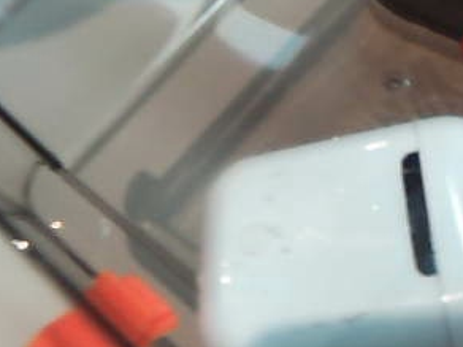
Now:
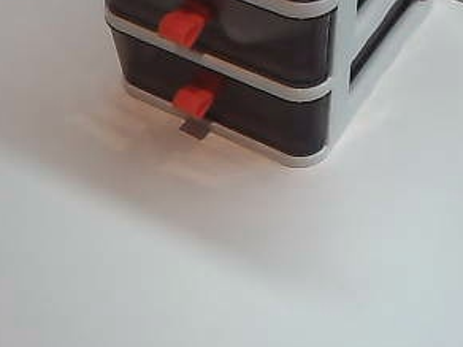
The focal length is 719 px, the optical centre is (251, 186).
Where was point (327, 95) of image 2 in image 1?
out of view
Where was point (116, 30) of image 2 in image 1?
out of view
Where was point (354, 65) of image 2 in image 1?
out of view
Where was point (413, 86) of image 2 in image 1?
out of view
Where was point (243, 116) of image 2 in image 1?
out of view
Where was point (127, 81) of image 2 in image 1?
[378, 2]
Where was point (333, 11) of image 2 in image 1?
out of view
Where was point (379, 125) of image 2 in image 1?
out of view
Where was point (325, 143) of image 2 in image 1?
out of view
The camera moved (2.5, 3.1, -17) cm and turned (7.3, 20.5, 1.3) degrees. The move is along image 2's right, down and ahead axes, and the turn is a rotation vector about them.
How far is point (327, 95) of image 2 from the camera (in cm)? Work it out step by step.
Same point in image 1: out of view, so can't triangulate
Depth ≈ 34.4 cm
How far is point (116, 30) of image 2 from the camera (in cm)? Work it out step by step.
Same point in image 1: out of view, so can't triangulate
Depth ≈ 37.9 cm
